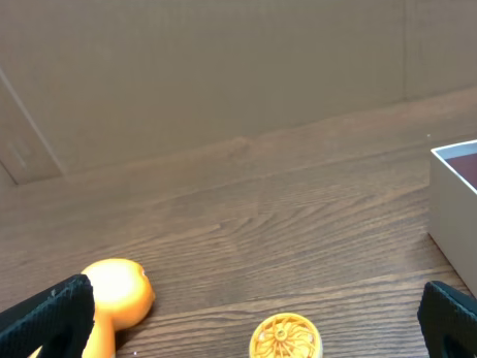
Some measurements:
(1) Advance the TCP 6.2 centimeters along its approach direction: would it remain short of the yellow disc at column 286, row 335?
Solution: Yes.
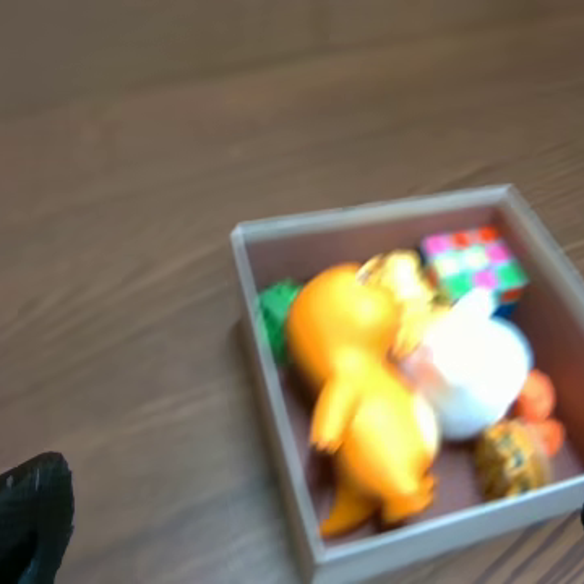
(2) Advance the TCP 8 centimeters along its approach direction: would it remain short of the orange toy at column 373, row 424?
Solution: Yes.
